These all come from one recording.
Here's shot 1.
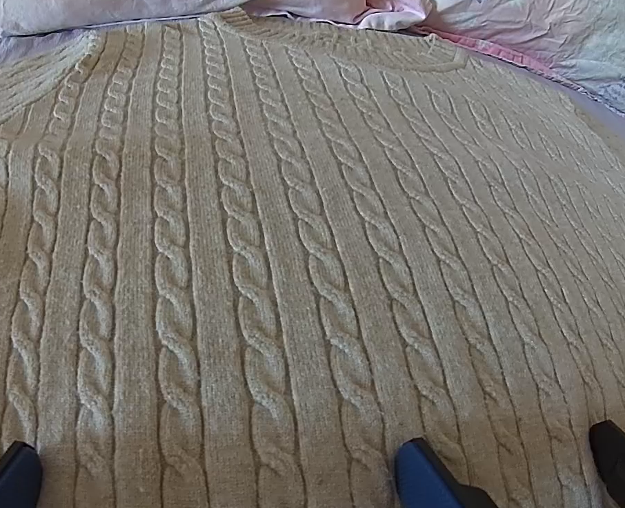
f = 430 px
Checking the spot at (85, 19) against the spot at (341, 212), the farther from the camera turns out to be the spot at (85, 19).
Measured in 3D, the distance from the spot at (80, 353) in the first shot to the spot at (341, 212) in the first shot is 11.5 centimeters.
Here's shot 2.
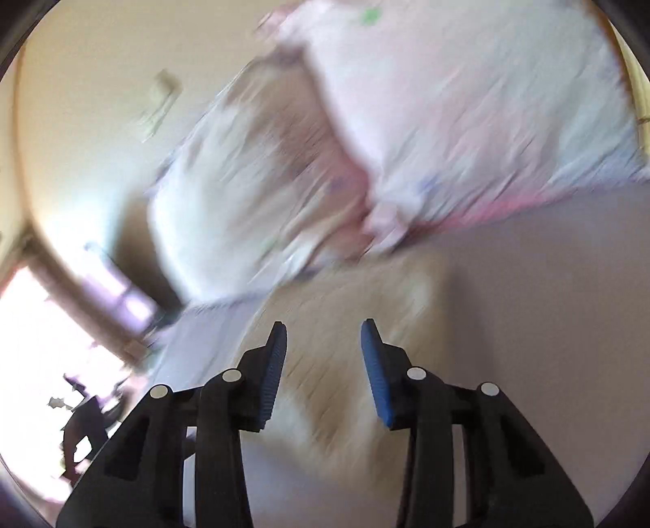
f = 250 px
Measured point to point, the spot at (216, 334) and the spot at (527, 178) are 55.1 centimeters apart.
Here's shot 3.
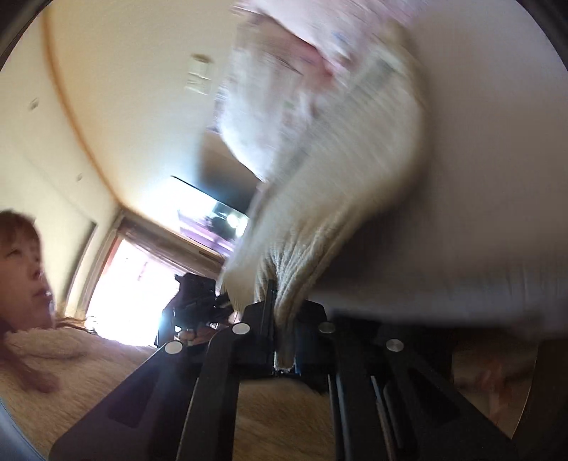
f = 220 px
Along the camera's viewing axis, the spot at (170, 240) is 310.8 centimeters out.
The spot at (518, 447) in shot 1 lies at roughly 12.4 centimeters from the camera.
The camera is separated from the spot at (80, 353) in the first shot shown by 11.7 centimeters.
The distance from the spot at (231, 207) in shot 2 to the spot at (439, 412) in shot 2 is 37.0 centimeters.
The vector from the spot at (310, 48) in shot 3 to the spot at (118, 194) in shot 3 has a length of 326.1 centimeters.
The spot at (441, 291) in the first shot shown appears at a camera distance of 16.1 centimeters.
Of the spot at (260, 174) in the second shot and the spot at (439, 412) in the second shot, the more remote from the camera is the spot at (260, 174) in the second shot.
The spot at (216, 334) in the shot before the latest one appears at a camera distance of 44.7 centimeters.
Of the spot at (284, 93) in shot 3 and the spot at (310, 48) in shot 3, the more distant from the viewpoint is the spot at (284, 93) in shot 3.
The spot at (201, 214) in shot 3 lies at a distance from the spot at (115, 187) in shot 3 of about 191.2 centimeters.
